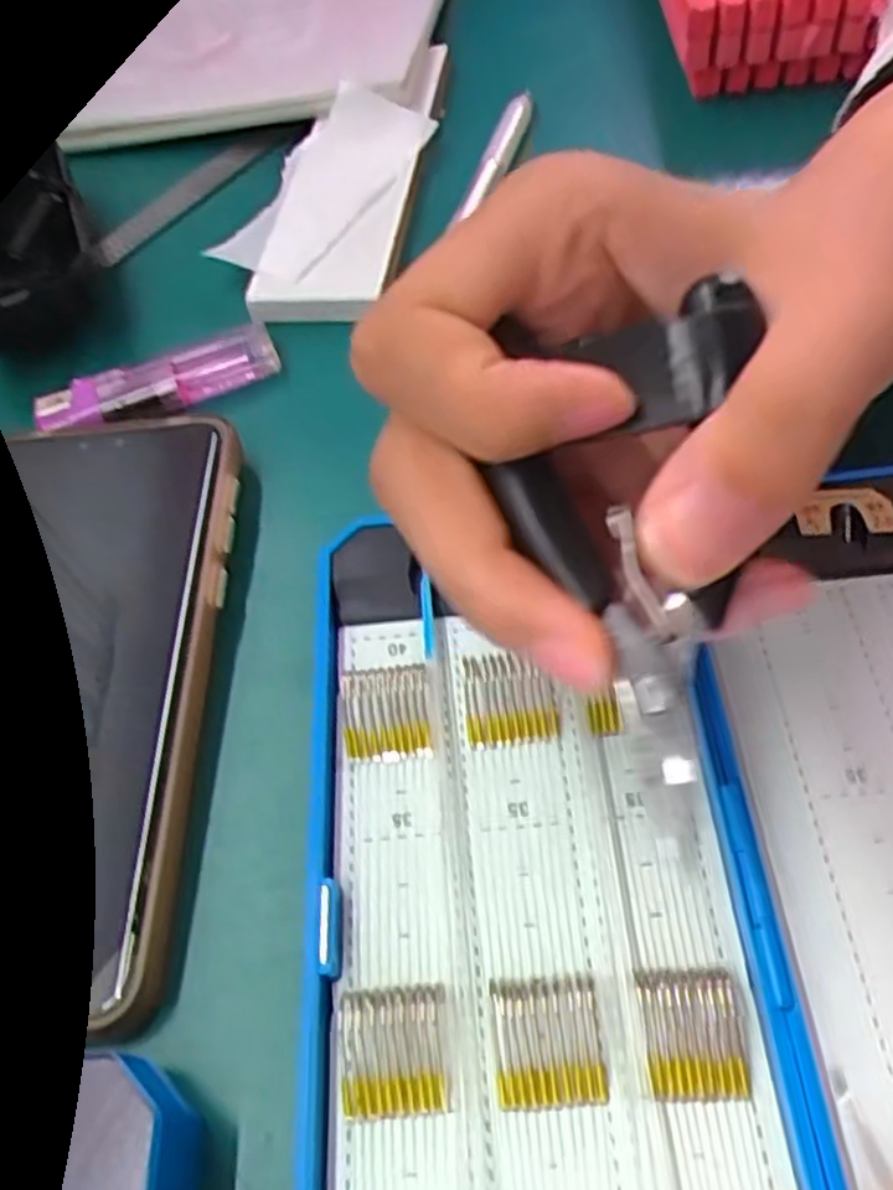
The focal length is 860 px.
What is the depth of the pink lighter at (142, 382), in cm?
27.9
